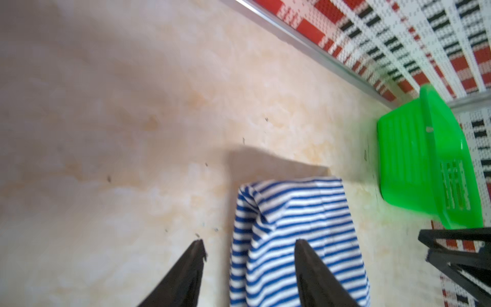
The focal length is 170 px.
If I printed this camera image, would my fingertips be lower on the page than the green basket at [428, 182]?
yes
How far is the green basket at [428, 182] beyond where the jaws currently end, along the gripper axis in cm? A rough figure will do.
17 cm
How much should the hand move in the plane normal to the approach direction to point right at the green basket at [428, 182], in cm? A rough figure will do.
right by 31 cm, then down by 9 cm
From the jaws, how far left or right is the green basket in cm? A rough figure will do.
right by 31 cm
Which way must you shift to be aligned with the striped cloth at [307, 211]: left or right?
right
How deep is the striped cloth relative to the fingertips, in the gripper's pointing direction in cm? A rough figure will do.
9 cm
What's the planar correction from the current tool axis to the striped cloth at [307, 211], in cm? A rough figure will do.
right by 7 cm, then down by 6 cm
